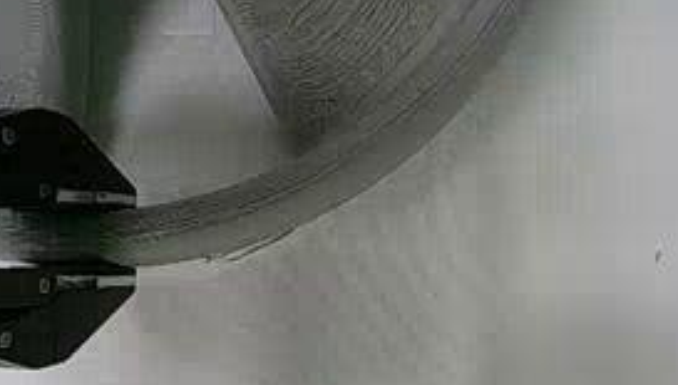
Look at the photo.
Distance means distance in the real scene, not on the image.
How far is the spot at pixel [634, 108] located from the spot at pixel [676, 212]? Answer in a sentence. The spot at pixel [634, 108] and the spot at pixel [676, 212] sit about 4.0 cm from each other.
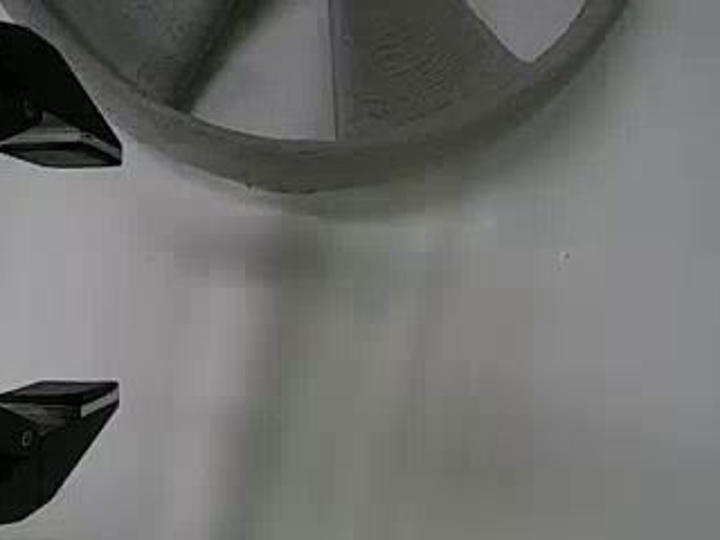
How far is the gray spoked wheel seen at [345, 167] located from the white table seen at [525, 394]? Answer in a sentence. The gray spoked wheel seen at [345, 167] and the white table seen at [525, 394] sit about 13.5 cm from each other.
